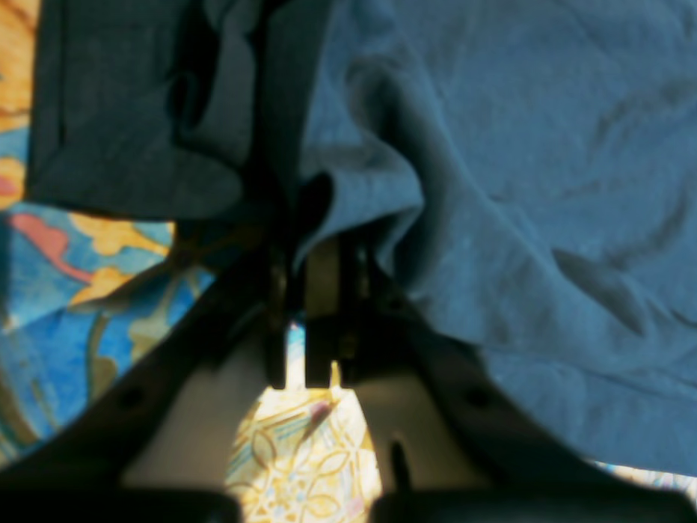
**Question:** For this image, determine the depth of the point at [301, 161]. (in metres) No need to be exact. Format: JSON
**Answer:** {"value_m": 0.10}

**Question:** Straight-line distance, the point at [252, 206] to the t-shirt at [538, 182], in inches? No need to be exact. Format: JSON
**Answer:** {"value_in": 5}

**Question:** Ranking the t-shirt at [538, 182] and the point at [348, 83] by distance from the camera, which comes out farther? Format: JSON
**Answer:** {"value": "t-shirt at [538, 182]"}

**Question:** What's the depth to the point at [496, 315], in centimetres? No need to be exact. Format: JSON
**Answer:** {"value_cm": 16}

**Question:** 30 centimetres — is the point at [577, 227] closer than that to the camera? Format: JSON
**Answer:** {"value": true}

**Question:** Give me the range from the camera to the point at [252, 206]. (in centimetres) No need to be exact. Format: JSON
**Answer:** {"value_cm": 11}

